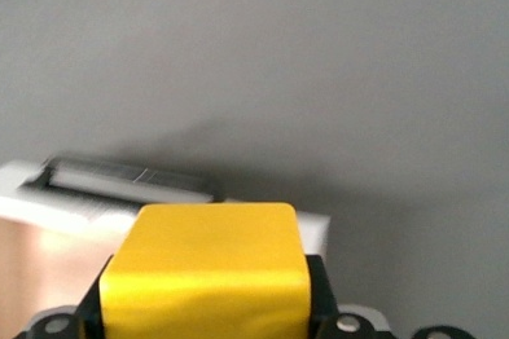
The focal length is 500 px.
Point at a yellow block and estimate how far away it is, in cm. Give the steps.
Position in the image: (203, 289)
Edges: (102, 311), (308, 311)
Apparent span = 308 - 102 = 206 px
True span ≈ 4.7 cm
Depth = focal length * true span / apparent span = 500 * 4.7 / 206 = 11.4 cm
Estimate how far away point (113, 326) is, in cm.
11.5
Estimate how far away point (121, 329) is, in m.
0.115
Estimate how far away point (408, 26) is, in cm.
45.0
